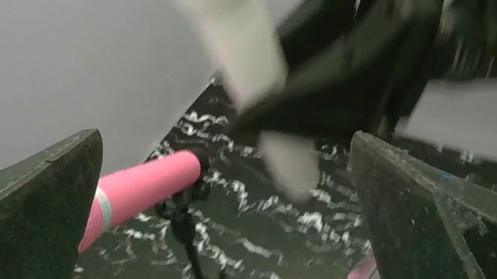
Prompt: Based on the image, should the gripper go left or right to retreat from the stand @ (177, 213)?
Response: right

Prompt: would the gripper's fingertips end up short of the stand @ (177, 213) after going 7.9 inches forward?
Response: nope

